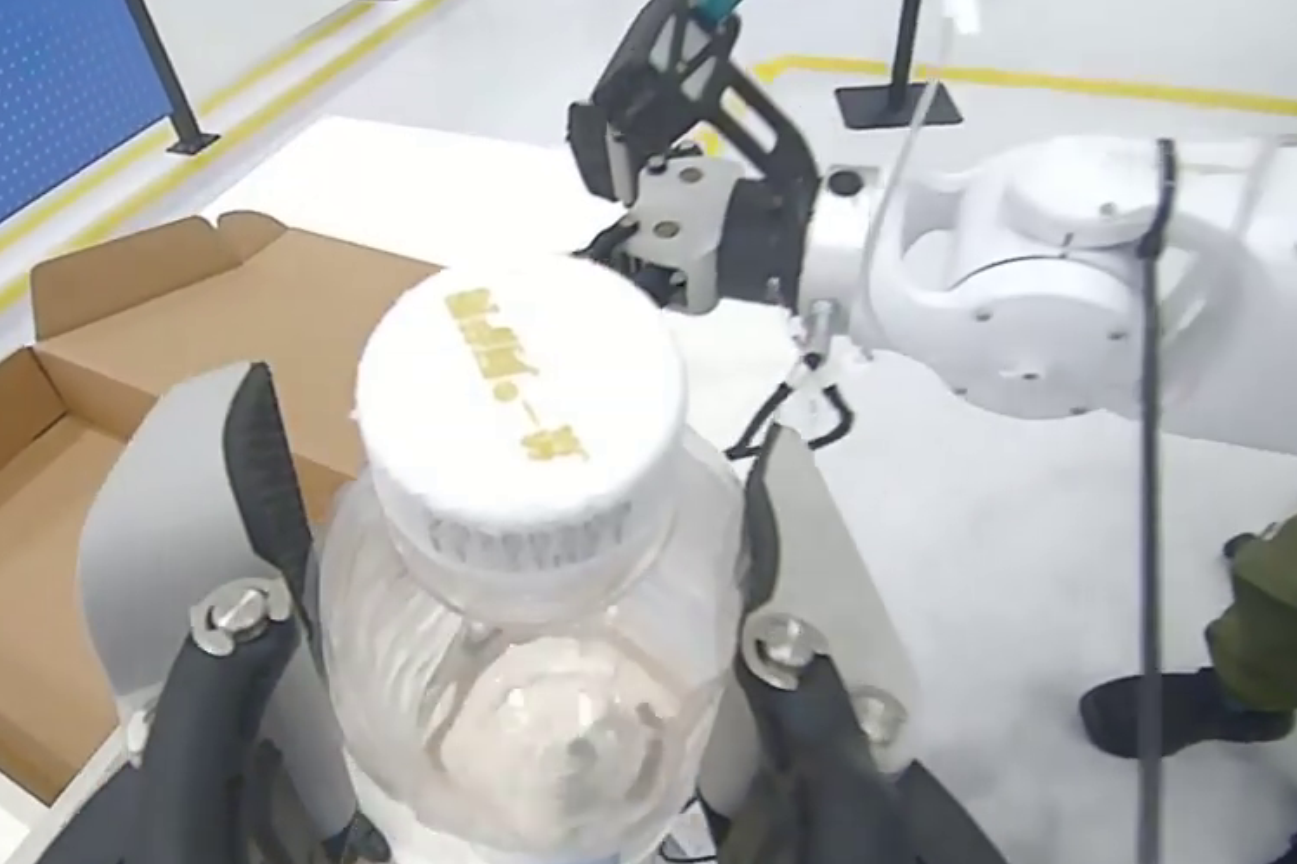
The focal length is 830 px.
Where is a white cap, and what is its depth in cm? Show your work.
Pixel: (517, 417)
Opposite edges: (357, 403), (677, 448)
Size in the image = sqrt((677 - 357)^2 + (448 - 403)^2) = 323 px
True size ≈ 3.3 cm
Distance from the camera = focal length * true size / size in the image = 830 * 3.3 / 323 = 8.5 cm
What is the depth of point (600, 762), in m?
0.102
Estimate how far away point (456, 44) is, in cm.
323.4
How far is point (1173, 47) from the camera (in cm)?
245.2
